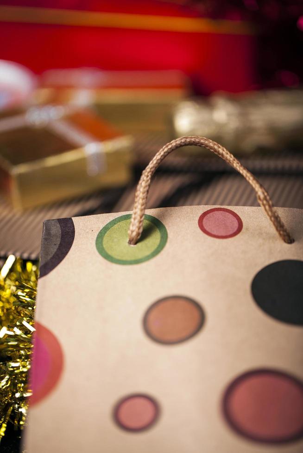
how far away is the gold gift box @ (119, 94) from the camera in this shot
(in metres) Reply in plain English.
Relative to the camera, the gold gift box @ (119, 94) sits at a depth of 0.532 m.
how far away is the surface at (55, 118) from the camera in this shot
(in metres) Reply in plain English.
Relative to the camera, the surface at (55, 118) sits at a depth of 0.457 m.
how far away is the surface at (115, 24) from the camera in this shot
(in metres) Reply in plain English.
Relative to the camera, the surface at (115, 24) sits at a depth of 0.639 m.
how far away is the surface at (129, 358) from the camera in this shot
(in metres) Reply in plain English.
Relative to the camera, the surface at (129, 358) sits at a depth of 0.252 m.
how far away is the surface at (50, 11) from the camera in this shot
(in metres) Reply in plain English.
Relative to the camera, the surface at (50, 11) sits at a depth of 0.631 m.
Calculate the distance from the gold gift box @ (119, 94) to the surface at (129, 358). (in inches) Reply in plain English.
The gold gift box @ (119, 94) and the surface at (129, 358) sit about 12.7 in from each other.
